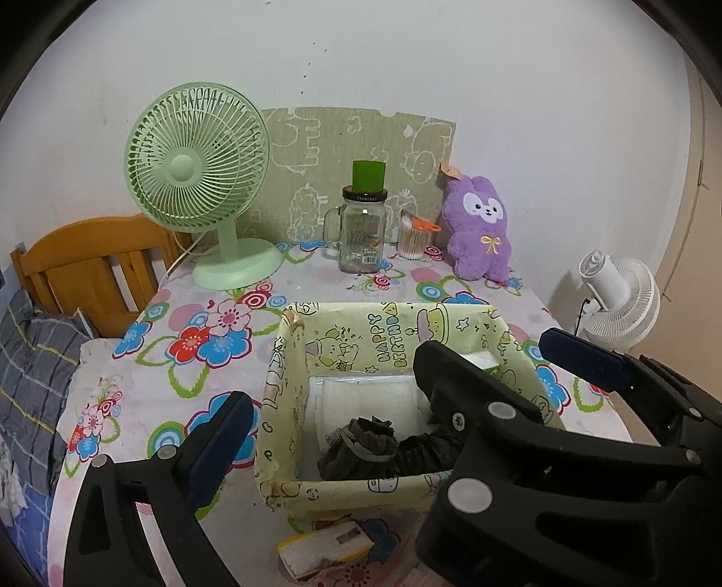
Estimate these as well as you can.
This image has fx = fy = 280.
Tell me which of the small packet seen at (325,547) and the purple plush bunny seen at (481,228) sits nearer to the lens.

small packet

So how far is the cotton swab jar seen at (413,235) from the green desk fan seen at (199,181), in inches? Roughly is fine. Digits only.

15

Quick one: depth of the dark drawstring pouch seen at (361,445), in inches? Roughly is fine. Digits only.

7

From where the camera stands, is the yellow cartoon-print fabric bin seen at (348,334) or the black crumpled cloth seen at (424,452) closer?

black crumpled cloth

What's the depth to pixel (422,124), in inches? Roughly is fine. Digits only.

17

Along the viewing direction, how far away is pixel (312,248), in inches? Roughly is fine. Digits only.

21

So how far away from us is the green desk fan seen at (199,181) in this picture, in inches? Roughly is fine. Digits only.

11

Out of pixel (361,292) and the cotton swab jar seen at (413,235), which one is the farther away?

cotton swab jar seen at (413,235)

